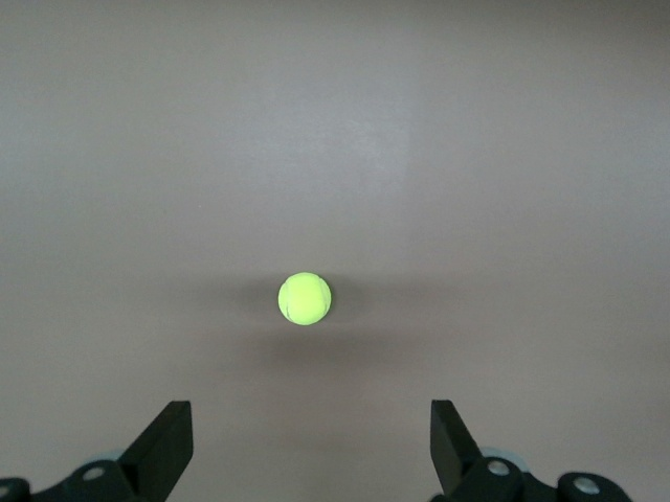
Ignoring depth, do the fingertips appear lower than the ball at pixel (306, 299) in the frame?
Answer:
Yes.
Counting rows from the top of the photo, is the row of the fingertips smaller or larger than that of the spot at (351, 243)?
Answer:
The row number is larger for the fingertips.
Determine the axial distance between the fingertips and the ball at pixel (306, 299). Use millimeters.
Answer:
Around 311 millimeters to go.
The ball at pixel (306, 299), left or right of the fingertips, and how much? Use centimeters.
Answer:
My estimate is 2.8 centimeters left.
